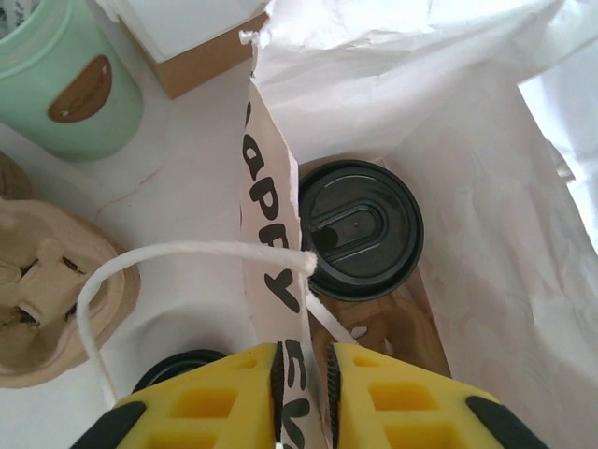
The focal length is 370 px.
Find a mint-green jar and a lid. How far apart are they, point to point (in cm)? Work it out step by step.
Mint-green jar: pixel (69, 95), depth: about 24.7 cm
Lid: pixel (362, 224), depth: about 22.4 cm
Difference in the image plane: about 21.3 cm
Depth difference = 24.7 - 22.4 = 2.3 cm
Distance = sqrt(difference in the image plane^2 + depth difference^2) = sqrt(21.3^2 + 2.3^2) = 21.4 cm
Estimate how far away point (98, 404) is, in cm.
30.4
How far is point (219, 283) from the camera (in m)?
0.33
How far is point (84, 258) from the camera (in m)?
0.25
